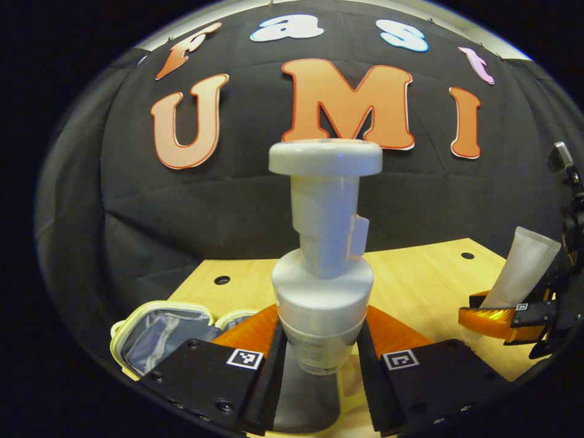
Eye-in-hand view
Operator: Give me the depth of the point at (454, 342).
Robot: 0.048 m
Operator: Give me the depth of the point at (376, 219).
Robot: 0.564 m
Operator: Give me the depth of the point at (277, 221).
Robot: 0.574 m
